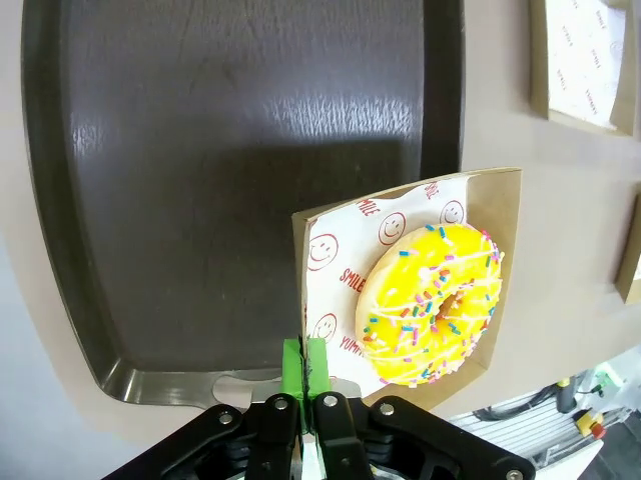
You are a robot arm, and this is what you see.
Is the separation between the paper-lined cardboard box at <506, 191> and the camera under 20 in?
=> yes
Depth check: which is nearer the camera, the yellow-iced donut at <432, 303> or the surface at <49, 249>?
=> the yellow-iced donut at <432, 303>
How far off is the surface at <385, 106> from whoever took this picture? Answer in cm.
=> 23.0 cm
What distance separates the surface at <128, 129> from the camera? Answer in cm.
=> 21.0 cm
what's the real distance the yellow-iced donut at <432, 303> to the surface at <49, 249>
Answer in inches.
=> 9.6 in
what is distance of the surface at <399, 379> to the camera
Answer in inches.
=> 7.6 in
